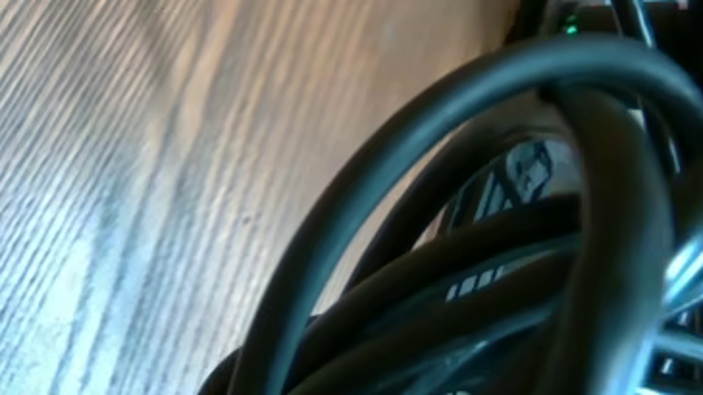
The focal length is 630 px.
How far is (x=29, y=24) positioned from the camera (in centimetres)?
16.1

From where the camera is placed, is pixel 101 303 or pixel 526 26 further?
pixel 526 26

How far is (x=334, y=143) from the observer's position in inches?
10.96

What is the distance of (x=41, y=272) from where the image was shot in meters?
0.171

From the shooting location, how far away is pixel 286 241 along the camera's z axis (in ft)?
0.848

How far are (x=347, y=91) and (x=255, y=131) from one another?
61 millimetres

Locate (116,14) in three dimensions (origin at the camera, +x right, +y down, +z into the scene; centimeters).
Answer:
(-7.0, -5.5, 18.2)

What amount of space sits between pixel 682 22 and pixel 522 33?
0.305 ft

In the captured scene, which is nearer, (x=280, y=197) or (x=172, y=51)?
(x=172, y=51)

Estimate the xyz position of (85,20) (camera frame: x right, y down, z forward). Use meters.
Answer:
(-0.076, -0.051, 0.174)

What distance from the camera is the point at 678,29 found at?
0.344 m

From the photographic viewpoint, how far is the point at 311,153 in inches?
10.43

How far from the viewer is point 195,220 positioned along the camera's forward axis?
0.217 m

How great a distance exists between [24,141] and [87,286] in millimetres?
48

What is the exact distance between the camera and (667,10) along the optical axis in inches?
14.04

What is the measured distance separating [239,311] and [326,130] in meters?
0.086

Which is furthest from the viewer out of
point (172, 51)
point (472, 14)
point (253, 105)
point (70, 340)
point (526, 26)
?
point (526, 26)

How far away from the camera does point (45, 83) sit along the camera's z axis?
166mm

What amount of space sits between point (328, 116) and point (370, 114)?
0.106 feet

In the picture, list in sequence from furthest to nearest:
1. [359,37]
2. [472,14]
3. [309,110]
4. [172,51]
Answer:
1. [472,14]
2. [359,37]
3. [309,110]
4. [172,51]

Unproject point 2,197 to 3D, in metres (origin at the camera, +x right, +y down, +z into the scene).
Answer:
(-0.094, 0.000, 0.159)

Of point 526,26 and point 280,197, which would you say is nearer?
point 280,197
